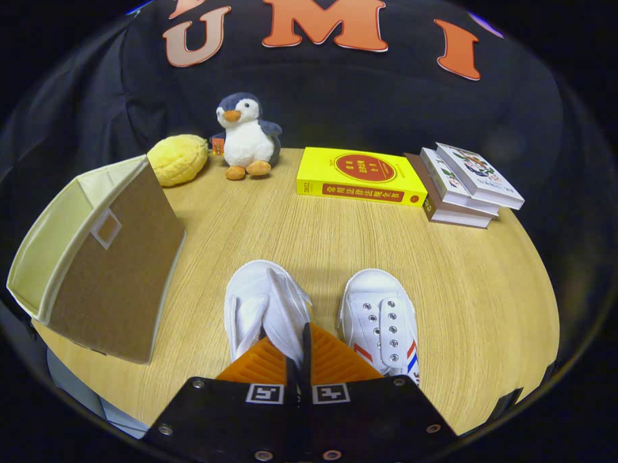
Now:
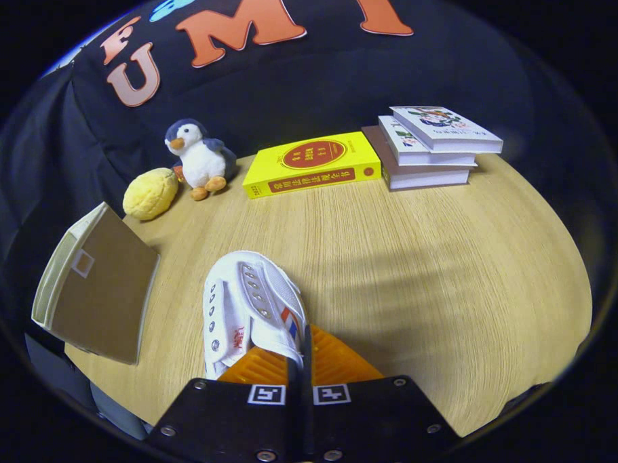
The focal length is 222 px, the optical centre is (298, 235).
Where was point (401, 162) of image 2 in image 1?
[445, 199]
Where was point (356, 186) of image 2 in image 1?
[401, 209]
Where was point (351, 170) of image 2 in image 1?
[401, 194]
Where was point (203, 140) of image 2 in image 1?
[258, 120]
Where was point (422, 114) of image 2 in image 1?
[464, 158]
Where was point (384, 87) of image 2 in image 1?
[434, 121]
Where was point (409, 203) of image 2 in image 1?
[444, 235]
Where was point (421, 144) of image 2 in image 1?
[463, 187]
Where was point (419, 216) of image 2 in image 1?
[451, 247]
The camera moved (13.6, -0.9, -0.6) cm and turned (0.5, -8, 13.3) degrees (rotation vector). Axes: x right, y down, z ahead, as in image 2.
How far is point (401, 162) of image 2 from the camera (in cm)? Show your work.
In image 1: (445, 199)
Lens distortion: too large to triangulate
Depth ~ 32.3 cm
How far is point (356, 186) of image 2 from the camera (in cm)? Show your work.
In image 1: (401, 209)
Lens distortion: too large to triangulate
Depth ~ 37.8 cm
